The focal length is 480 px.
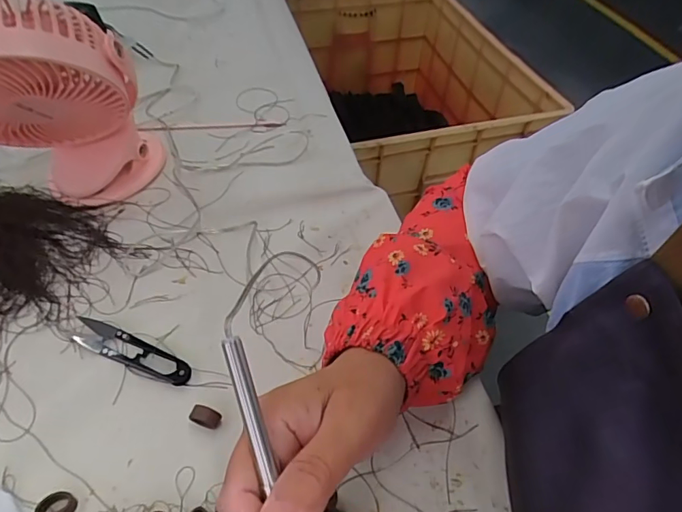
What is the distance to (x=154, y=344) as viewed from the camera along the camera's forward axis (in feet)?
1.200

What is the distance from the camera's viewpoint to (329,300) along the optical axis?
40.6 centimetres

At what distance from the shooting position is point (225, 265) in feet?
1.371

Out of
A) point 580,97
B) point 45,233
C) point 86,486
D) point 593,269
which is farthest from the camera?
point 580,97

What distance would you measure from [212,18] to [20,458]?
0.594 meters

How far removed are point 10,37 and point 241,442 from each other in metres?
0.297

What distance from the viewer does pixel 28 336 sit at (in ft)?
1.211

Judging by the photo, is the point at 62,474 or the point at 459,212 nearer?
the point at 62,474

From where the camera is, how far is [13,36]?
1.020 ft

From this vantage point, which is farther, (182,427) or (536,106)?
(536,106)

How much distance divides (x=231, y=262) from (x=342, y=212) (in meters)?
0.119

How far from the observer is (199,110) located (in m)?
0.541

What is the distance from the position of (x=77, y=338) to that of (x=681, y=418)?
38.0 cm

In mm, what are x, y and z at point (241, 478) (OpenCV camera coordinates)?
(-42, 94, 204)

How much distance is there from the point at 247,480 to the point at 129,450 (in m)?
0.160

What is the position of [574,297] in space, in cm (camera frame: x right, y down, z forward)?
(13.0, 2.3, 26.7)

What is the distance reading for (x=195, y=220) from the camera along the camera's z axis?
0.441 meters

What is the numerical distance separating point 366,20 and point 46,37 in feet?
4.328

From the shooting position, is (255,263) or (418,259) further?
(255,263)

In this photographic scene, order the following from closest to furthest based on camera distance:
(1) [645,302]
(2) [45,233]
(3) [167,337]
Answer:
(1) [645,302], (3) [167,337], (2) [45,233]

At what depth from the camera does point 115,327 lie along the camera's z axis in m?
0.370

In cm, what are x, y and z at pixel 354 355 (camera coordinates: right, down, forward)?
(0.8, 5.6, 27.3)

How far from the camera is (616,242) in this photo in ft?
0.791
